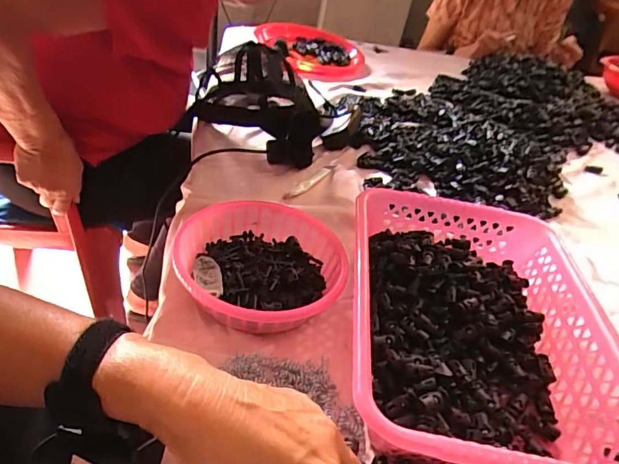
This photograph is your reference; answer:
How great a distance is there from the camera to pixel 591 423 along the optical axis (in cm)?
37.2

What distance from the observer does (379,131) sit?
0.793 m

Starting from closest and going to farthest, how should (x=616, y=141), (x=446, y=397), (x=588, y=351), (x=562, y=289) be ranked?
1. (x=446, y=397)
2. (x=588, y=351)
3. (x=562, y=289)
4. (x=616, y=141)

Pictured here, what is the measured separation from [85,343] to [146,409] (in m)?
0.056

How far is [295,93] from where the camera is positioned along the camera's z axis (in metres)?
0.767

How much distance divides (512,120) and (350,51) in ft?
1.291

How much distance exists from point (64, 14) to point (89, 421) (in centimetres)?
43.0

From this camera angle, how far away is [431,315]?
0.429 meters

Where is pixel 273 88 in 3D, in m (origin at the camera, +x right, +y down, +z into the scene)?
(-0.067, -0.250, 0.796)

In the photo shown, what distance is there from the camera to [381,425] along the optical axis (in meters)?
0.286

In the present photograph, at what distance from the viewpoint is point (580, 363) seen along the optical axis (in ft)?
1.324

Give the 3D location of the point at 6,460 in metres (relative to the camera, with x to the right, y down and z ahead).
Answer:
(-0.248, 0.187, 0.325)

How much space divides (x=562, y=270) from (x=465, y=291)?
0.104 metres

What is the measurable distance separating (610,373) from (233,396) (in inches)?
12.26

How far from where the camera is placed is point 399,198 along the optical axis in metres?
0.517

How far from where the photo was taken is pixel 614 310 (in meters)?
0.542

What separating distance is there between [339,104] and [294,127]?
169 millimetres

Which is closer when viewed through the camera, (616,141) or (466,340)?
(466,340)

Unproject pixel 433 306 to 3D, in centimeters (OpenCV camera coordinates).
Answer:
(11.7, 7.3, 43.6)

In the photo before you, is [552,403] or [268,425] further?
[552,403]

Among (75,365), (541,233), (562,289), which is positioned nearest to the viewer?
(75,365)

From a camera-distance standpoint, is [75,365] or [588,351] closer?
[75,365]

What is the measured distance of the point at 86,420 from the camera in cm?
25.0
